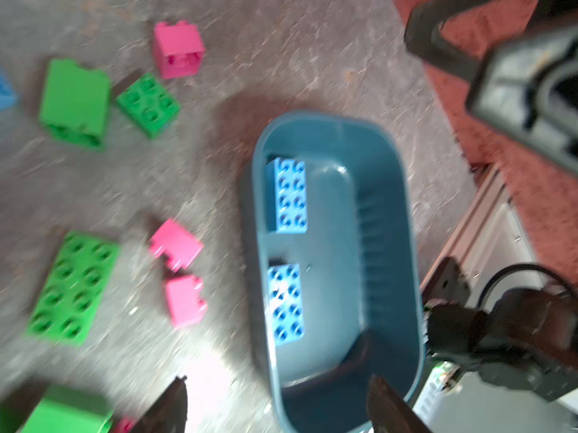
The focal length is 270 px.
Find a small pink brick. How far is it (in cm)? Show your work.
Location: (173, 242)
Edges: (156, 231), (192, 261)
Apparent span = sqrt((192 - 156)**2 + (261 - 231)**2) = 47 px
Physical span ~ 3.2 cm
Distance from the camera = focal length * physical span / apparent span = 270 * 3.2 / 47 = 18.4 cm
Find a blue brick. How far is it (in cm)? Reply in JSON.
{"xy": [285, 287], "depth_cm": 24.3}
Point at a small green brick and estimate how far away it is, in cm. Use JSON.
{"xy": [82, 268], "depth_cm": 17.8}
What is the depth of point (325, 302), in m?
0.28
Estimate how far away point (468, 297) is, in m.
0.40
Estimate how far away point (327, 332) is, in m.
0.28
